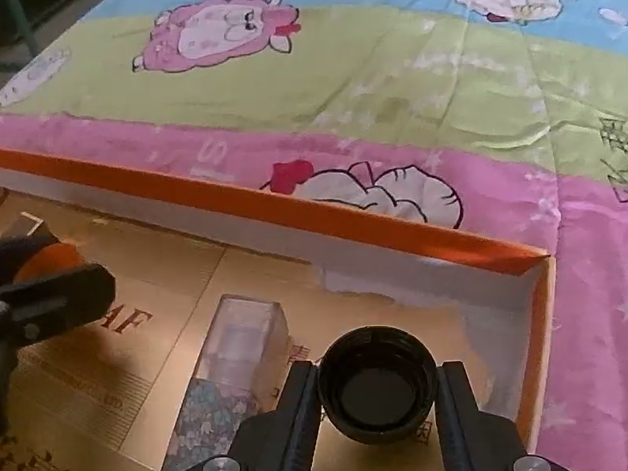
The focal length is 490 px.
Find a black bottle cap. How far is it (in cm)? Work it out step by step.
Position in the image: (377, 393)
Endpoints: (378, 326), (378, 444)
Apparent span = 444 - 326 = 118 px
True span: about 3.0 cm
Depth = focal length * true span / apparent span = 490 * 3.0 / 118 = 12.5 cm
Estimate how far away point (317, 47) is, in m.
0.263
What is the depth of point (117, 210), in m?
0.182
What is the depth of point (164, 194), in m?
0.164
